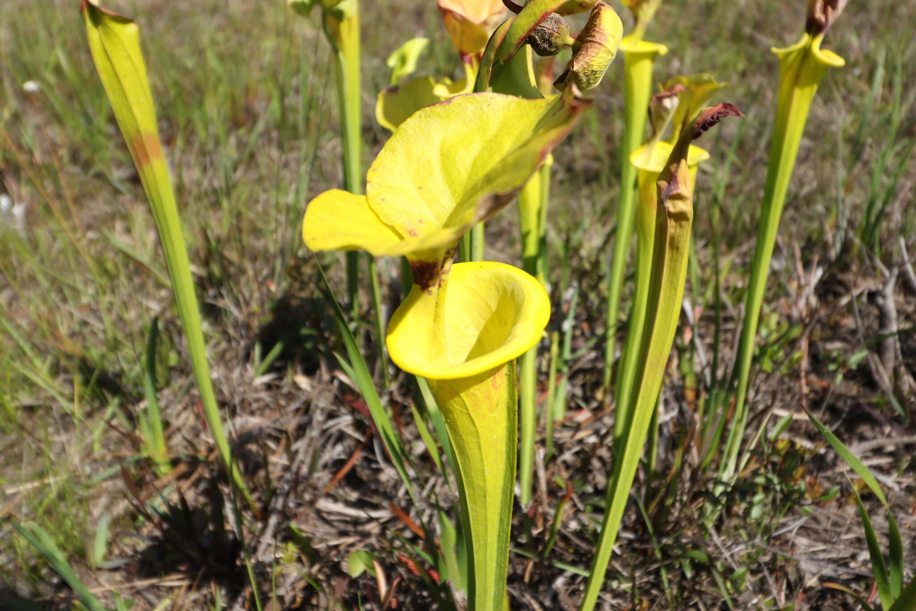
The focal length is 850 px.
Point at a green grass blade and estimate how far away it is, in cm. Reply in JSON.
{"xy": [369, 393], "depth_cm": 55.7}
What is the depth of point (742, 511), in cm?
79.3
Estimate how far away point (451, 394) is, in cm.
48.5
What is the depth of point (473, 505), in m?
0.524
